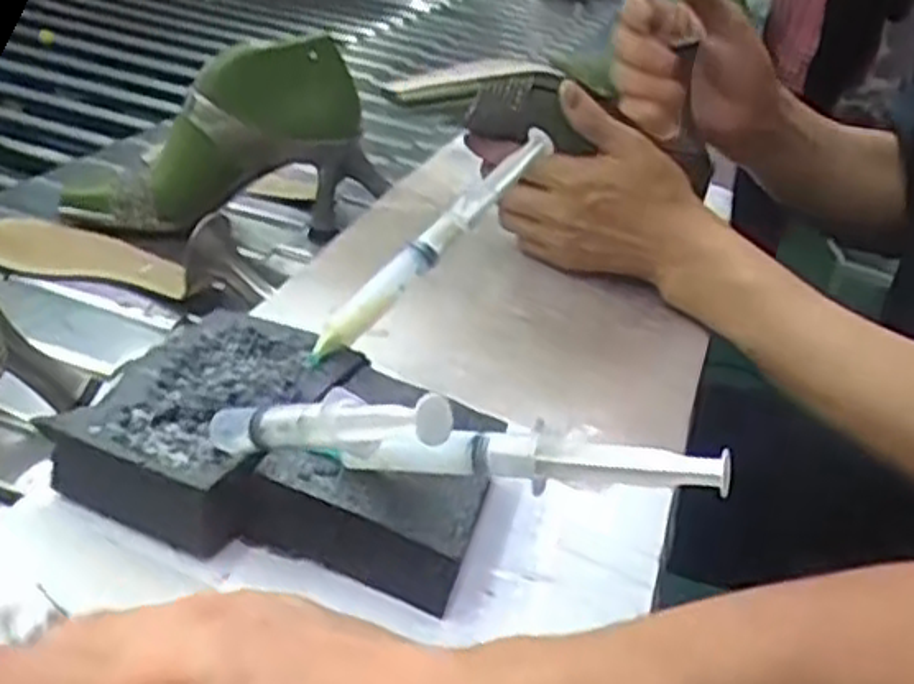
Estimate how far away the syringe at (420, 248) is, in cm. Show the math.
Edges: (312, 360), (545, 134)
Physical size ~ 15.7 cm
Apparent size = sqrt((545 - 312)**2 + (360 - 134)**2) = 325 px
Focal length ~ 960 px
Depth = focal length * physical size / apparent size = 960 * 15.7 / 325 = 46.4 cm
